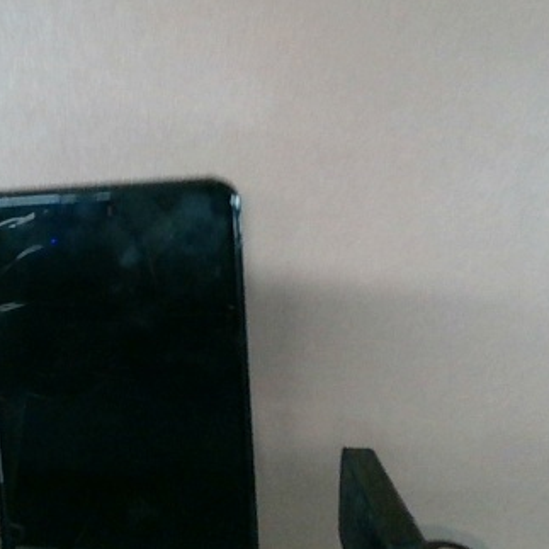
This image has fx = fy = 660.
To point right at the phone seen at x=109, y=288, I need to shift 11 mm left and 41 mm up.
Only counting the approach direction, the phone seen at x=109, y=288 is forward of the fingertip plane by 13 mm.
